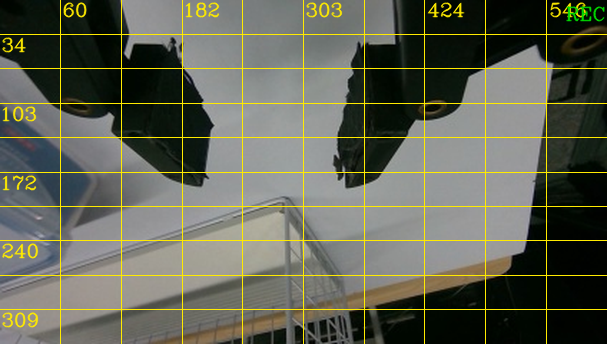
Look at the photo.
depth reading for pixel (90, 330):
39.2 centimeters.
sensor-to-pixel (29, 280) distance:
32.5 centimeters.
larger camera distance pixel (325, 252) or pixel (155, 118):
Pixel (325, 252).
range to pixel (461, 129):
23.5 centimeters.
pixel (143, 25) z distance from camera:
17.0 centimeters.
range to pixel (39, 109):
20.0 centimeters.
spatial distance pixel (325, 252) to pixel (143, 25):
26.1 centimeters.
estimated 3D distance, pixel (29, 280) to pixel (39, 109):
23.1 centimeters.
